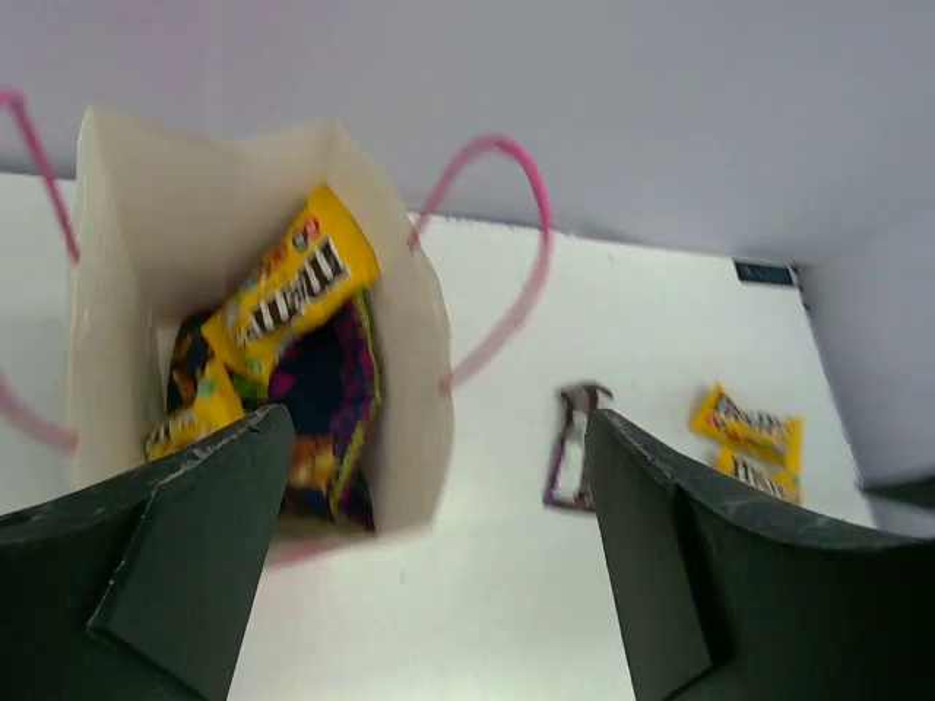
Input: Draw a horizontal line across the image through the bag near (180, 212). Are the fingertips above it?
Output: no
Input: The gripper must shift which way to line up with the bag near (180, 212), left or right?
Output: left
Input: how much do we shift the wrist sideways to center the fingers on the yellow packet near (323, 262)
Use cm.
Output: left by 6.8 cm
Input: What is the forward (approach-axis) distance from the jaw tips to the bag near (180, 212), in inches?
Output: 6.1 in
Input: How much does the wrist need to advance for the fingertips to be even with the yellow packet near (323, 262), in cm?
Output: 15.5 cm
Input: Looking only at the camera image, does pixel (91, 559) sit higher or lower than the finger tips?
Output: lower
